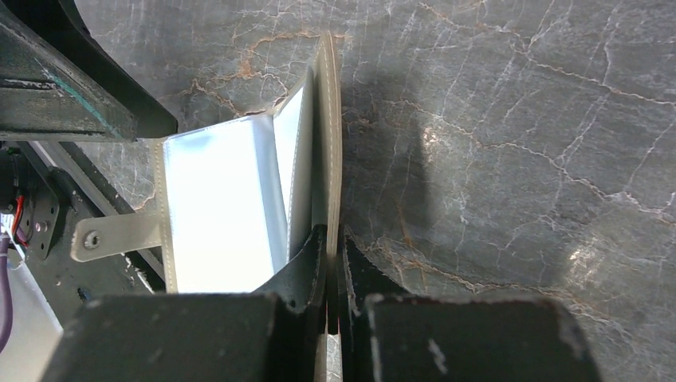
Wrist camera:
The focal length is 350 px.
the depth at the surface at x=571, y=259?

~120mm

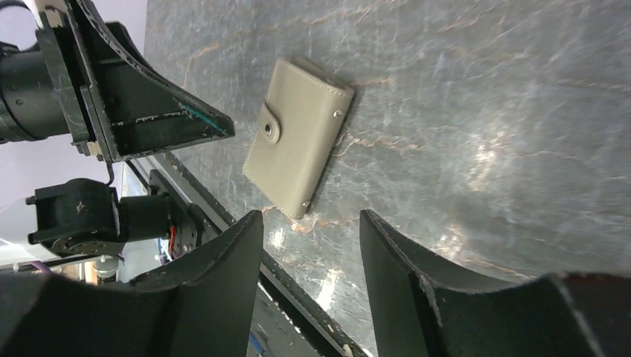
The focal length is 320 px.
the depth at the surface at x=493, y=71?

~153mm

